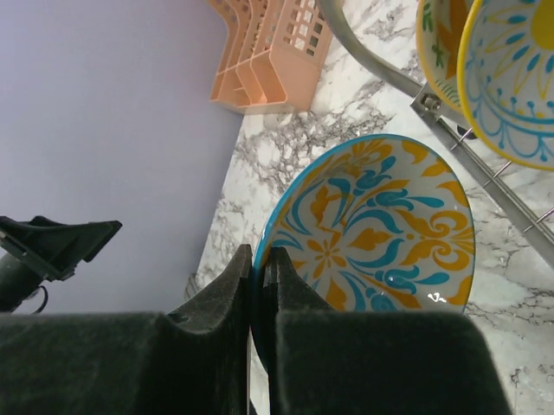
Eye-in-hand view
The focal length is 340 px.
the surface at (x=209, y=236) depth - 0.85 metres
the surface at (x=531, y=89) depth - 0.18 metres
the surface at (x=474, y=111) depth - 0.15 metres
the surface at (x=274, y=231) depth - 0.13 metres
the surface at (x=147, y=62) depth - 0.74 metres
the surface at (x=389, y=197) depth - 0.18 metres
